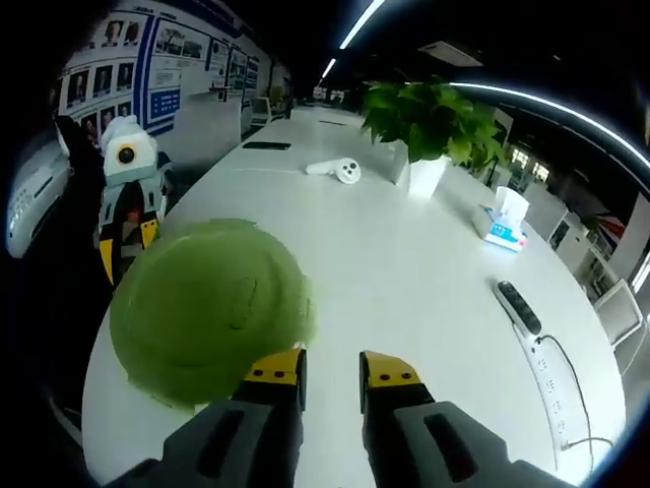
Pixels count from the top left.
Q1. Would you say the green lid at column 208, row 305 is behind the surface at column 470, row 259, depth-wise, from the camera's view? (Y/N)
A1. N

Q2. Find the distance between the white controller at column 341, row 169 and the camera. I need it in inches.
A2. 18.9in

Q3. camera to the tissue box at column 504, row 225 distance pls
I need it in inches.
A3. 15.1in

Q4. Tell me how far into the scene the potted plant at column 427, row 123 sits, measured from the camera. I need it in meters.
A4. 0.370m

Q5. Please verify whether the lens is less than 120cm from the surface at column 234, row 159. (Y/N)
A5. Y

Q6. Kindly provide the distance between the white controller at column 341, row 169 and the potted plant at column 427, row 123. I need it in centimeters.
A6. 22.6cm

